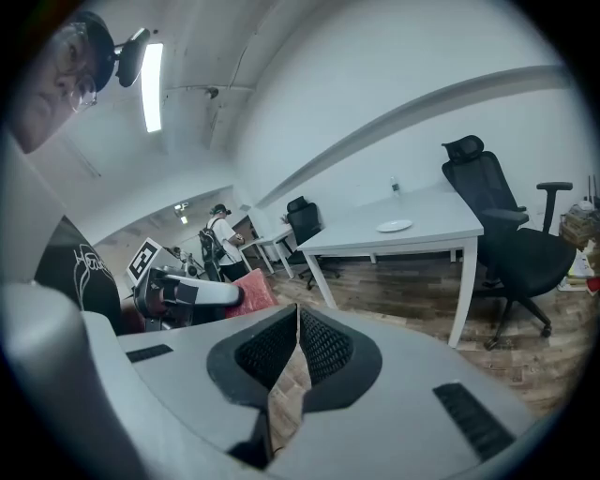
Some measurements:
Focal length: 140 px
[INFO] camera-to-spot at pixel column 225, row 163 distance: 2.7 m
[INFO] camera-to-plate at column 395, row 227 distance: 0.6 m
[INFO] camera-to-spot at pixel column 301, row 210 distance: 2.0 m
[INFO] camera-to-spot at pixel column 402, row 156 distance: 1.0 m
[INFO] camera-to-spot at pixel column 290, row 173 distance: 1.9 m
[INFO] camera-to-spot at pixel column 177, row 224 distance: 4.1 m
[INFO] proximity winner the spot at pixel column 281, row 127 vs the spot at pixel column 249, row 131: The spot at pixel column 281, row 127
